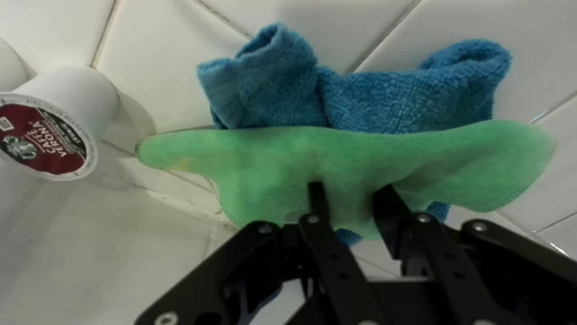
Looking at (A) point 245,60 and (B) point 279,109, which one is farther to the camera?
(B) point 279,109

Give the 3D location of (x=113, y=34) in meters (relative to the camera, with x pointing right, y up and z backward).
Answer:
(-0.087, 0.063, -0.162)

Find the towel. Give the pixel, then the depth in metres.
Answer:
(342, 163), 0.148 metres

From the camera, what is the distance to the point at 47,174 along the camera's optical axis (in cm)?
16.1

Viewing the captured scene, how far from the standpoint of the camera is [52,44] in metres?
0.165

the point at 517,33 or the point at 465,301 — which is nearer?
the point at 465,301

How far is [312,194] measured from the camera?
15.3 cm

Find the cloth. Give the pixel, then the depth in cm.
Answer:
(369, 101), 15.8 cm

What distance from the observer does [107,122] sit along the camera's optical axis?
0.564ft

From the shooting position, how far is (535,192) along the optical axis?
23.2 cm

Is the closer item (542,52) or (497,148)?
(497,148)

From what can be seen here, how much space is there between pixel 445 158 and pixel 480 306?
3.15 inches

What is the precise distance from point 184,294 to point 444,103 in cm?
13.4

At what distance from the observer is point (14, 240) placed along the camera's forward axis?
185 mm

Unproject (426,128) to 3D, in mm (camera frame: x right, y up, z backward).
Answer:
(65, 17, -159)

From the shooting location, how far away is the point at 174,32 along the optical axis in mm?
161

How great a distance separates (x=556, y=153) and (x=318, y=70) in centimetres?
16.5

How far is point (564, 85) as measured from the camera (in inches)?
6.97

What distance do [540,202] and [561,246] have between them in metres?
0.071
